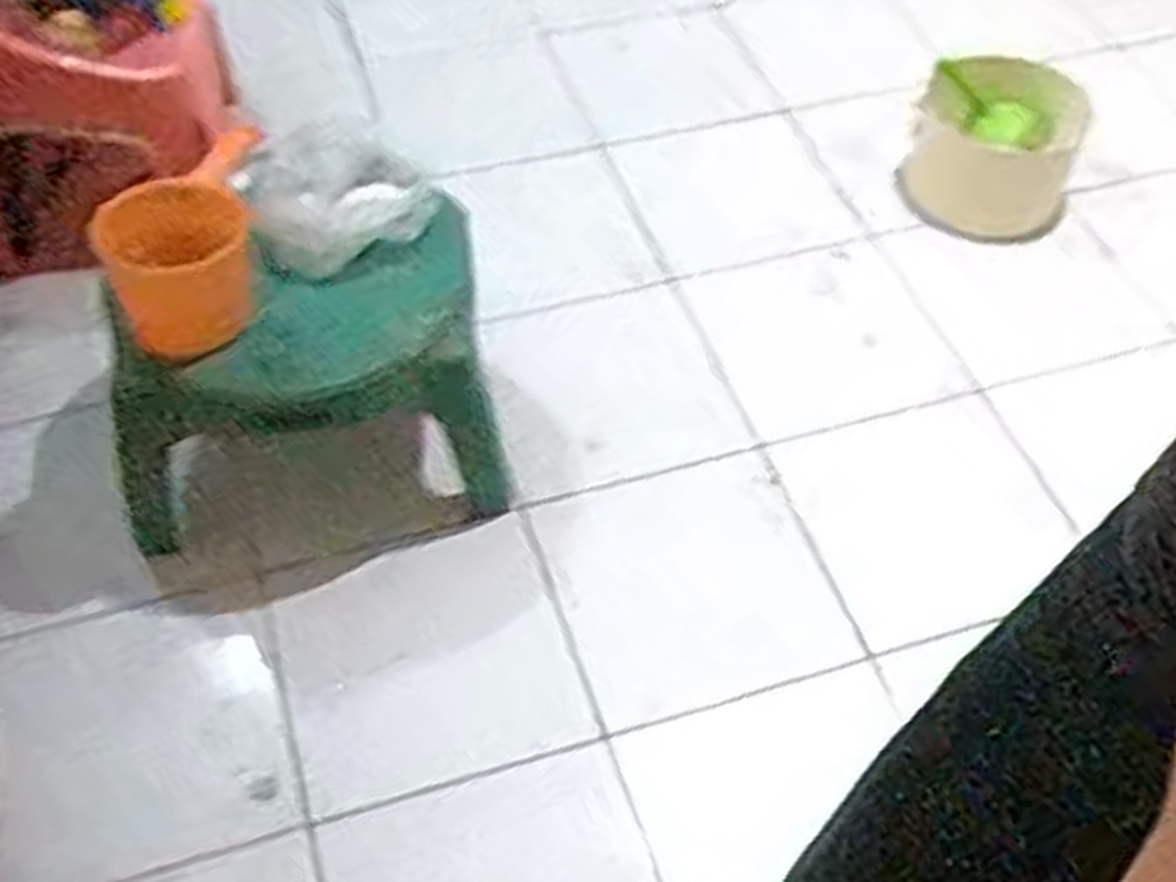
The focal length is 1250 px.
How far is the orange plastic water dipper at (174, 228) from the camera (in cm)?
119.0
